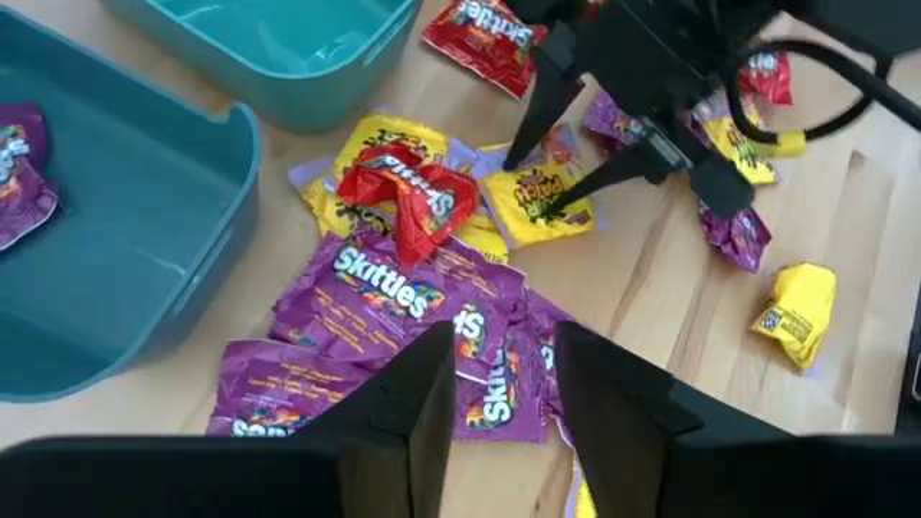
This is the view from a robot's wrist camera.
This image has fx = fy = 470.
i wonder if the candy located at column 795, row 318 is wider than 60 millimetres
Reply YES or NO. NO
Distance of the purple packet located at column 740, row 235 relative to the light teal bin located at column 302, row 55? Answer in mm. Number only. 325
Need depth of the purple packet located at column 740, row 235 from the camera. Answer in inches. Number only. 13.1
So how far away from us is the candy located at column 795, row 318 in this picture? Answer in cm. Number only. 31.4
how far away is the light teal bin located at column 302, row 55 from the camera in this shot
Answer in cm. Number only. 30.0
